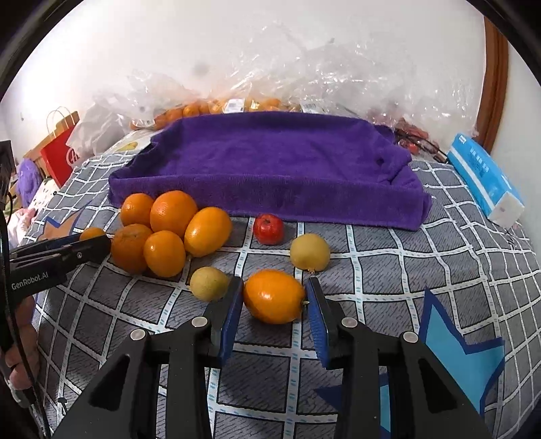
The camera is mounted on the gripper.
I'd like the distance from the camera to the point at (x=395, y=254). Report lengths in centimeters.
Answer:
Approximately 14.8 centimeters.
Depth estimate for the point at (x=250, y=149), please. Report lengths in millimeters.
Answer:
I'd estimate 269 millimeters.
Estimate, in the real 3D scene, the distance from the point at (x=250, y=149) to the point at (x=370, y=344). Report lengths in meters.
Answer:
Close to 0.266 meters.
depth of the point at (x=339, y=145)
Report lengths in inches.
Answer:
10.9 inches.
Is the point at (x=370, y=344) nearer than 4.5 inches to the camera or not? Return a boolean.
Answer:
true
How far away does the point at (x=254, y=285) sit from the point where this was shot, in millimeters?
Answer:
Close to 109 millimeters.
